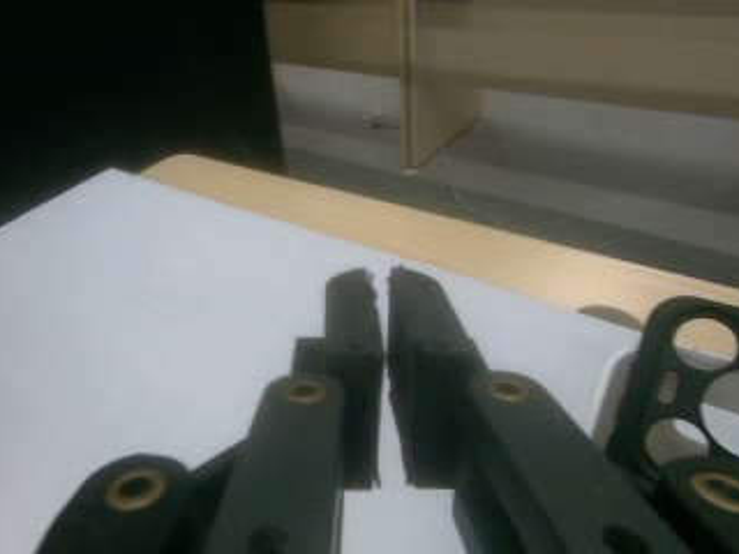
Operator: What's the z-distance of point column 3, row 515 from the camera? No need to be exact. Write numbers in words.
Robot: Twenty-six centimetres
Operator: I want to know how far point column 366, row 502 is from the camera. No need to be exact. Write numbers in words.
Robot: Twenty-five centimetres
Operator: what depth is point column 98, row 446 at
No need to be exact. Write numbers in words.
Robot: Twenty-nine centimetres
